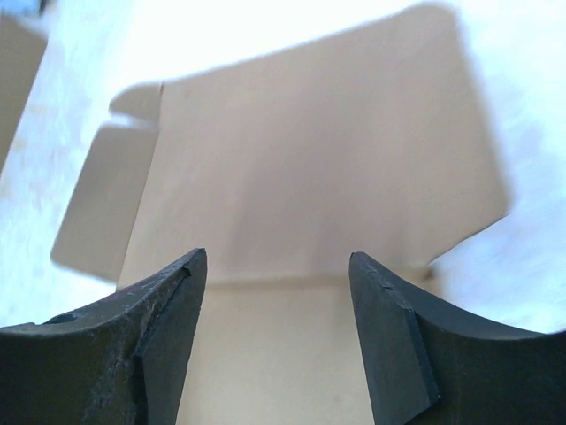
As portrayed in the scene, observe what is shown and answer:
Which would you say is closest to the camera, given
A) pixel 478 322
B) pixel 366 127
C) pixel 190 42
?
pixel 478 322

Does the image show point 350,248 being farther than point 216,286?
No

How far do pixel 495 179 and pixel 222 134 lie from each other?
254 mm

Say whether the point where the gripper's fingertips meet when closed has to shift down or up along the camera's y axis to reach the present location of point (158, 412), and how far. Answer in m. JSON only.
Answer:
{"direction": "down", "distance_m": 0.034}

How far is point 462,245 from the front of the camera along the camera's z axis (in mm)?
263

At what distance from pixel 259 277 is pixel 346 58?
8.72 inches

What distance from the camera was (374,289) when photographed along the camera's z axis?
11.2 cm

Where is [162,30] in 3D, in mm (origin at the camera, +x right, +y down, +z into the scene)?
(-150, -229, 426)

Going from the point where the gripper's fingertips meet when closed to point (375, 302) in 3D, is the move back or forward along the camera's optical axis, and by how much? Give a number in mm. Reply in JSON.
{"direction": "back", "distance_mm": 38}

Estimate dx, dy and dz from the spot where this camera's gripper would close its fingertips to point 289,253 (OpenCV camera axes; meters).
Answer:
(0.010, 0.014, 0.161)

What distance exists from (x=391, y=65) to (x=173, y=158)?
240 mm

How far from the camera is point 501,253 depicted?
0.829ft

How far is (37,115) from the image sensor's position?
0.483m

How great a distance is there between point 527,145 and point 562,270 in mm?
94

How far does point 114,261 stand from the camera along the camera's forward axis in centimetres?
38.0

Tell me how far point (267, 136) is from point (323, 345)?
20.0cm

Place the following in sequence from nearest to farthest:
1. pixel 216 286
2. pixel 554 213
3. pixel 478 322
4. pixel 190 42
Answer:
pixel 478 322 < pixel 554 213 < pixel 216 286 < pixel 190 42

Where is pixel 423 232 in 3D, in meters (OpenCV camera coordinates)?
(0.111, 0.014, 0.275)

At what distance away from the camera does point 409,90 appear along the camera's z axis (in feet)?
0.987

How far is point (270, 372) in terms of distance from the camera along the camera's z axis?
29.6cm

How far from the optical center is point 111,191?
40.3 cm

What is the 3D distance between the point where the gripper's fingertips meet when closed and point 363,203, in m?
0.167

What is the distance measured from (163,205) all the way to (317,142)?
0.177 m

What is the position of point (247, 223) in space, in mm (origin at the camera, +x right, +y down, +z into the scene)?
(-34, 8, 331)

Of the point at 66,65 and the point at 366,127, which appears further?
the point at 66,65

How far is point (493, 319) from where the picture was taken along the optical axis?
24.7 centimetres

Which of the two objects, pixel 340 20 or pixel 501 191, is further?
pixel 340 20
